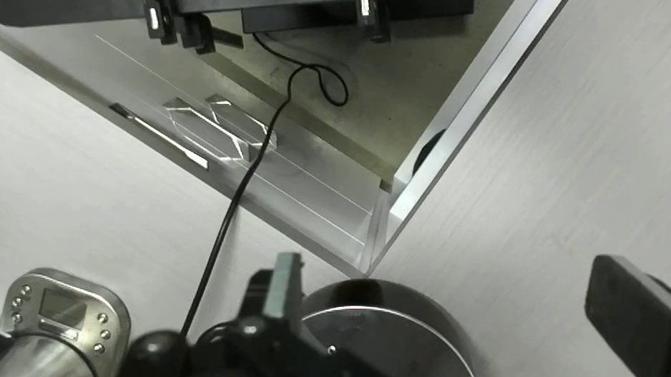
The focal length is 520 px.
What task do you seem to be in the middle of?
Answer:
Unclear; perhaps reaching toward a countertop item
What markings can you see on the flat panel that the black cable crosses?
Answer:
Thin pale straight lines and angular outlines
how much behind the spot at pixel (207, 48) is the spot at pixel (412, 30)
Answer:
32.0 inches.
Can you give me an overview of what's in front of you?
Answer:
I'm looking at a pale surface with a straight-edged, angular structure across the top and a thin black cable trailing out of it. A dark, shiny round object with a bright rim is at the bottom, partly hidden by dark gripper parts. At the lower left is a silvery device with a small screen and buttons.
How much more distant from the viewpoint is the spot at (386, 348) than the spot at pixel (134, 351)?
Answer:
16.5 inches.
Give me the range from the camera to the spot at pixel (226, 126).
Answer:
36.6 inches.
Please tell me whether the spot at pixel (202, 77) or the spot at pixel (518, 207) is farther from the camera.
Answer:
The spot at pixel (202, 77).
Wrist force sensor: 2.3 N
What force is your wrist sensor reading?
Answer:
2.3 N
